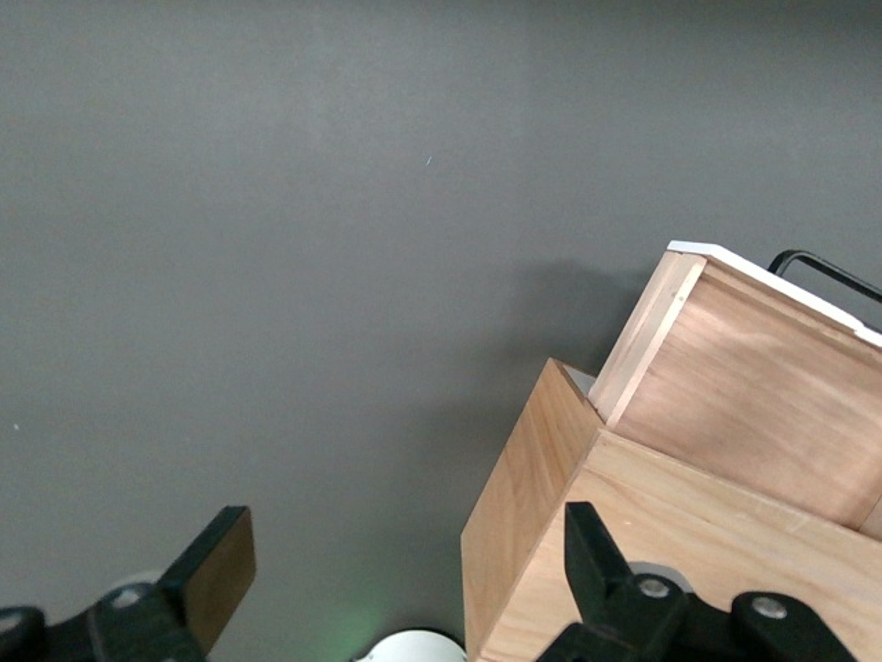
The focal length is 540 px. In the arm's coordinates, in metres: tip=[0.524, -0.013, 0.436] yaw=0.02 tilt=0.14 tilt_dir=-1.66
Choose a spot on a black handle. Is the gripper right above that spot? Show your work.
Black handle: pixel (791, 255)
Spot straight below the gripper: (441, 304)
Error right in the picture: about 0.295 m
Error up in the picture: about 0.059 m
Picture right, in the arm's axes = (cos(yaw), sin(yaw)) = (cos(0.02), sin(0.02)) = (1.000, 0.020)
Picture up, in the arm's axes = (-sin(yaw), cos(yaw)) = (-0.020, 1.000)
Move = error right * picture right + error up * picture up = 0.295 * (1.000, 0.020) + 0.059 * (-0.020, 1.000) = (0.294, 0.065) m
Goal = tip + move = (0.524, -0.013) + (0.294, 0.065) = (0.818, 0.052) m
Length of the move = sqrt(0.294^2 + 0.065^2) = 0.301 m
Lined up (within 0.02 m)? 0.301 >= 0.02, so no
